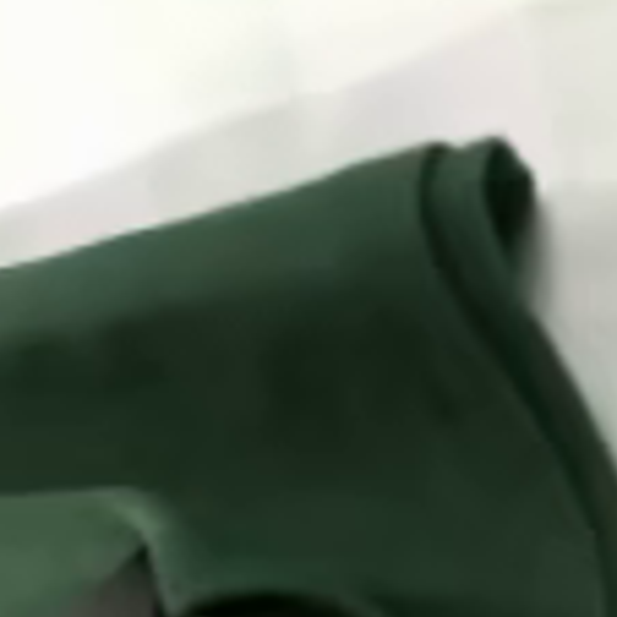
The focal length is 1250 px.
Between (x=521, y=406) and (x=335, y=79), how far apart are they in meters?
0.057

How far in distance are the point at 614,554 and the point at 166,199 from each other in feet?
0.319

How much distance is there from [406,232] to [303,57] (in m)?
0.036

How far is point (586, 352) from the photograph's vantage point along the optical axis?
179mm

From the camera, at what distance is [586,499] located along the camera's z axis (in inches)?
7.07

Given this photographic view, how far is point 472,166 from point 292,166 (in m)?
0.038

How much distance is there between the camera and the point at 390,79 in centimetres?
18.8

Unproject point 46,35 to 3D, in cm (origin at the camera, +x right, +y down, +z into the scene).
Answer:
(-5.0, -5.2, 23.4)

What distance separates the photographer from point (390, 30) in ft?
0.611

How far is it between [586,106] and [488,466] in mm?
53

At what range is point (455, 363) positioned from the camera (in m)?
0.183

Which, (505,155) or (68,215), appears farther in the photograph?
(68,215)

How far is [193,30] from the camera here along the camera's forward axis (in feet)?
0.690

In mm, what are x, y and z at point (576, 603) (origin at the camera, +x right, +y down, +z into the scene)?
(38, 42, 184)

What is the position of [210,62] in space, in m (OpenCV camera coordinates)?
(-0.016, -0.041, 0.210)

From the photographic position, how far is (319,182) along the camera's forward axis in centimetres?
19.4

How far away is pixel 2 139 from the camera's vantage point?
25.0 cm

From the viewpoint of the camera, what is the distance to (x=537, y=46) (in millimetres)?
172

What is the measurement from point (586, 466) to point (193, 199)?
3.25 inches
